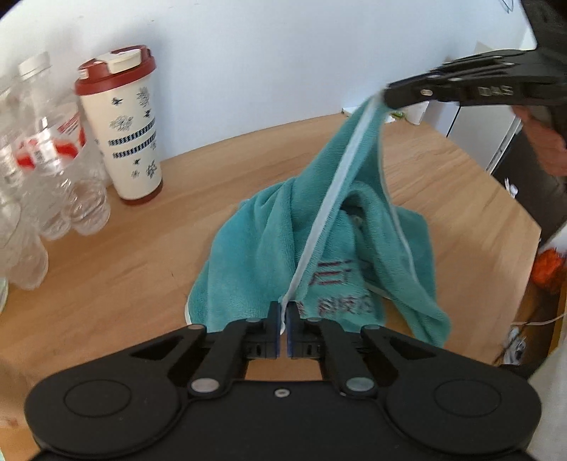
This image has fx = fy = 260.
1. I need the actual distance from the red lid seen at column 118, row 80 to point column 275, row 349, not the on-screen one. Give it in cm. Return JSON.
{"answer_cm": 24.3}
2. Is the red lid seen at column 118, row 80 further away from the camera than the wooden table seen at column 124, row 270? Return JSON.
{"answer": false}
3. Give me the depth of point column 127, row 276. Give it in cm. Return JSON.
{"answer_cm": 23.9}
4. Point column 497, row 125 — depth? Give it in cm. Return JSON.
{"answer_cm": 50.8}
